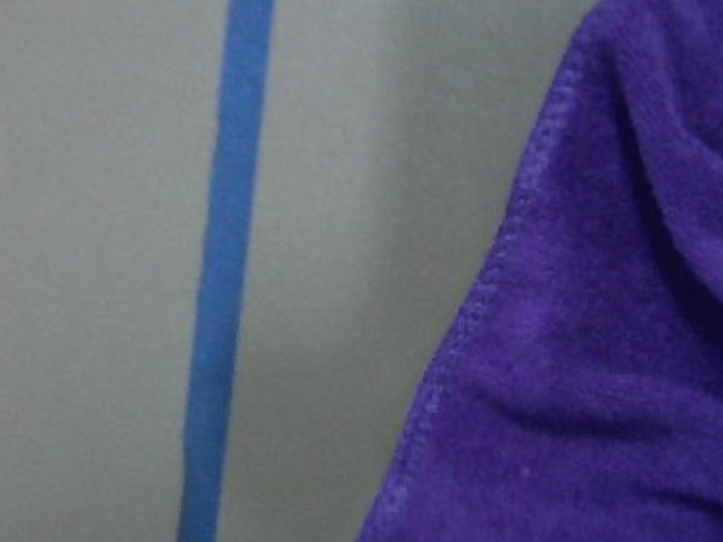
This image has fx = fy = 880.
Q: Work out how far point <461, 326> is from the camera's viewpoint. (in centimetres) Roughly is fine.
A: 18 centimetres.
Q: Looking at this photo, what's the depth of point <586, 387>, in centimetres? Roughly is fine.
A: 18 centimetres.
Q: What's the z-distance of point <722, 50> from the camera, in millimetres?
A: 175 millimetres.
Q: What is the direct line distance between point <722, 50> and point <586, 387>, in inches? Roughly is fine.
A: 3 inches.
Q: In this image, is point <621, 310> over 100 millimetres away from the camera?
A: Yes.
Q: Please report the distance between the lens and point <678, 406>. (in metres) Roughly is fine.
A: 0.17 metres.
